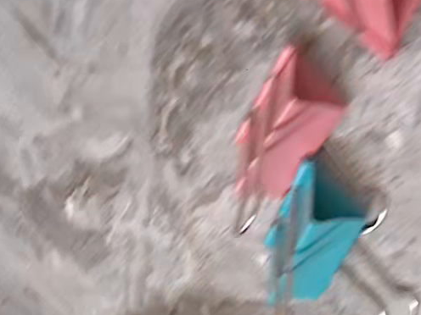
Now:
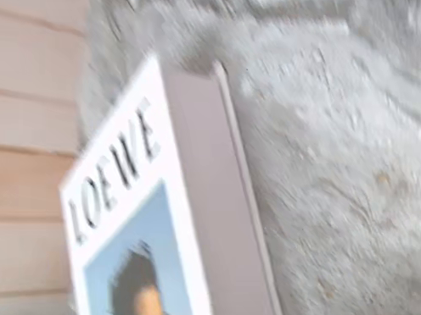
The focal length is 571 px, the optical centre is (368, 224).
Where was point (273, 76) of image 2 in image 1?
out of view
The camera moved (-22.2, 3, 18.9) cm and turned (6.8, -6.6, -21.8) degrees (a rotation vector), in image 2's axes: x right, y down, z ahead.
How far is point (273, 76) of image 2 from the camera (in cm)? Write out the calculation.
In image 1: out of view, so can't triangulate
Depth ~ 32.0 cm
